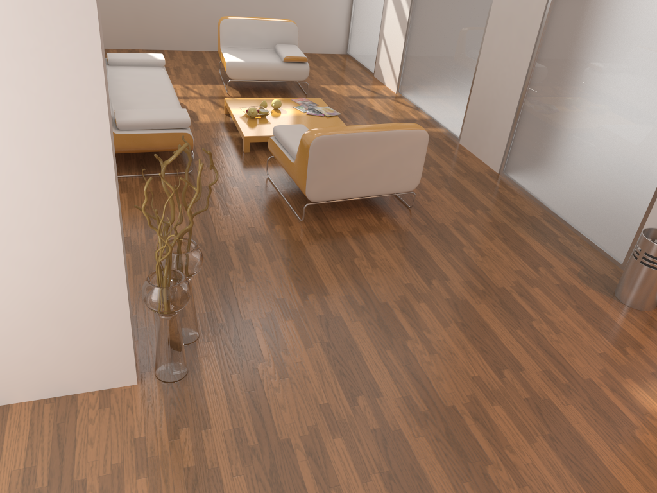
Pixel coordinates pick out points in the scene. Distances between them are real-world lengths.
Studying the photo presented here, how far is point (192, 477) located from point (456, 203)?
9.85 ft

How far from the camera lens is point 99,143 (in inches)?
77.0

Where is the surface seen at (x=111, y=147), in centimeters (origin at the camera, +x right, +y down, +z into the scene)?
(-75, -34, 198)

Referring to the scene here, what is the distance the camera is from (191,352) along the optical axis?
2.79m

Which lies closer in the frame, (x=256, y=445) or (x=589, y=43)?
(x=256, y=445)

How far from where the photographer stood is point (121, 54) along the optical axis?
18.3 ft

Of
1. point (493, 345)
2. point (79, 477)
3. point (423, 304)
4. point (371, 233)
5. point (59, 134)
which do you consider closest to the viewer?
point (59, 134)

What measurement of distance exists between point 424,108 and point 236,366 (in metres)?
4.37

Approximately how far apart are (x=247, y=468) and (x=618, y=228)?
2.99m

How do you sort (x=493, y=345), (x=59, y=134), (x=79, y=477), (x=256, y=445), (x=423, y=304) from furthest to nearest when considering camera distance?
(x=423, y=304) → (x=493, y=345) → (x=256, y=445) → (x=79, y=477) → (x=59, y=134)

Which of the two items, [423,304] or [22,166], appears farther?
[423,304]

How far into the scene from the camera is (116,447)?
7.52ft

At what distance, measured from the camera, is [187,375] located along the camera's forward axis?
8.72 feet

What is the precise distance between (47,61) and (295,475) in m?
1.73

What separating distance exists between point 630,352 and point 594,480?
1.00 m

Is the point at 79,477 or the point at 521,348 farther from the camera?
the point at 521,348

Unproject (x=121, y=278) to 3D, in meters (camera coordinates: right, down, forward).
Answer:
(-0.82, 0.13, 2.26)

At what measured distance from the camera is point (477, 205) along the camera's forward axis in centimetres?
450

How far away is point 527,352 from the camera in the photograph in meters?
3.04

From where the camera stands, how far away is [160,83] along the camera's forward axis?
5.12m

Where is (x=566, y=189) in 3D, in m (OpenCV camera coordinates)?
(1.81, -0.43, 4.32)

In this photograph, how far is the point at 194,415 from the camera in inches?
97.1

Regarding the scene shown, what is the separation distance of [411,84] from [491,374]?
4406mm
